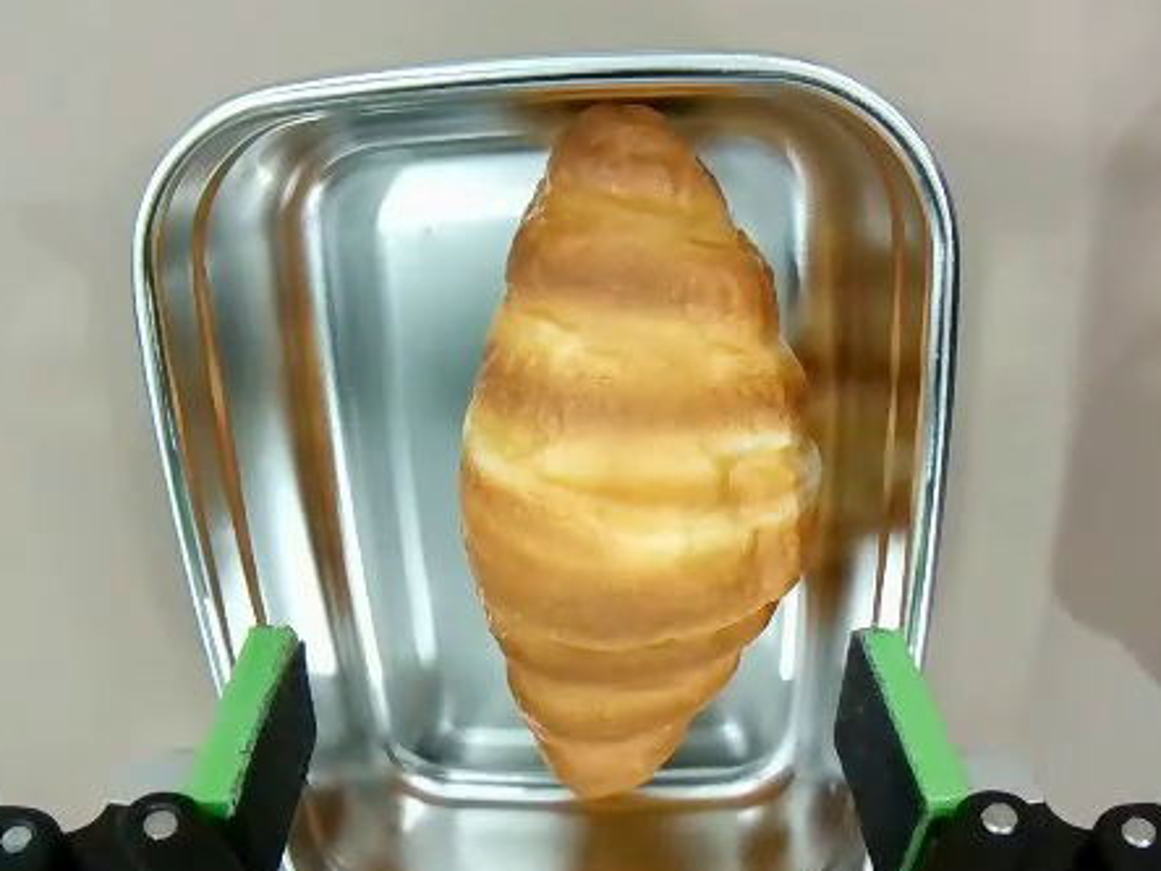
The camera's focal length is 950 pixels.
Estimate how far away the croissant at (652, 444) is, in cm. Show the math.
Real size ≈ 6.3 cm
Endpoints: (460, 478), (805, 417)
Size in pixels = √((805 - 460)² + (478 - 417)²) = 350 px
Depth = focal length · real size / size in pixels = 950 · 6.3 / 350 = 17.1 cm
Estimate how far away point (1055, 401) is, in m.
0.192
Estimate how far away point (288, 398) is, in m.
0.185
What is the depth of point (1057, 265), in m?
0.183
